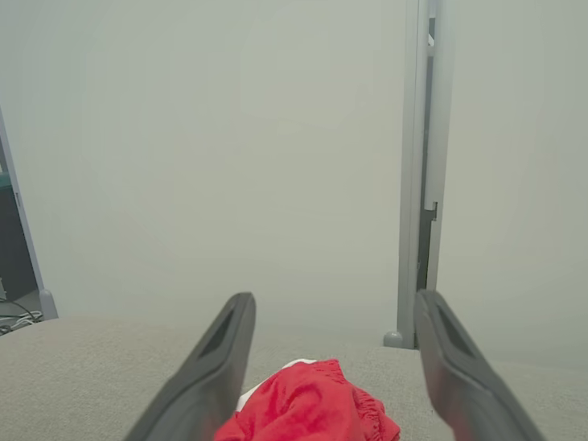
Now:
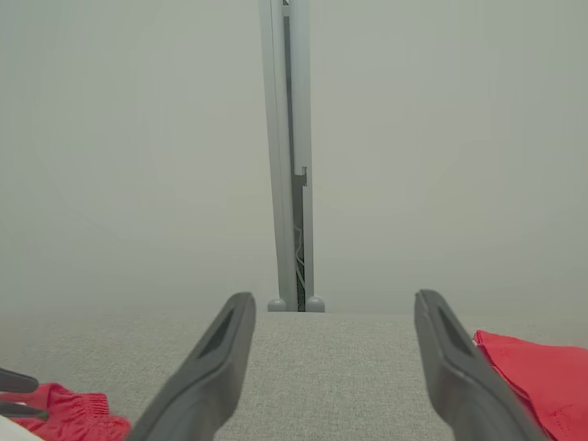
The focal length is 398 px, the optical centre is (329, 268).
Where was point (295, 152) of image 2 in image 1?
[427, 187]
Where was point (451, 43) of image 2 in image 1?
out of view
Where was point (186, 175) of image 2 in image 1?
[318, 206]
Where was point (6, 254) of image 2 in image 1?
[155, 268]
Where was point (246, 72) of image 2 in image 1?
[386, 110]
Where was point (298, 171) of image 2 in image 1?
[428, 205]
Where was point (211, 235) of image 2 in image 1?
[335, 264]
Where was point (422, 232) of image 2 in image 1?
[561, 275]
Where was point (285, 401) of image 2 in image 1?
out of view
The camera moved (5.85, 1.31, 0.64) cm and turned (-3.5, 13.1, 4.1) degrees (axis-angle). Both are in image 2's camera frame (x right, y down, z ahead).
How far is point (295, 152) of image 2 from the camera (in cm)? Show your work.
Match in image 1: (427, 187)
Lens distortion: small
With the camera's turn undone = (427, 187) rotated by (3.5, -13.1, -4.1) degrees = (328, 160)
Parallax in x = 328 - 295 = 33 px
Pixels from centre = 328 - 329 = -1 px
Depth = (focal length × move right - pixels from centre × move ahead) / parallax = (398 × 5.85 - (-1) × 0.64) / 33 = (2328.3 - (-0.64)) / 33 = 2328.94 / 33 = 70.6 cm
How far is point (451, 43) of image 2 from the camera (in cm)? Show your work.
Match in image 1: out of view, so can't triangulate
Depth by eye ≈ 62.0 cm
